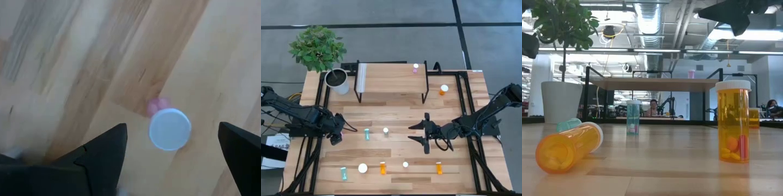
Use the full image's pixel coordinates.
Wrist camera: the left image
- At what distance from the camera does the upright pink bottle @ (169, 128) appear in inches? Roughly is fine. Leave out the unit.
= 4
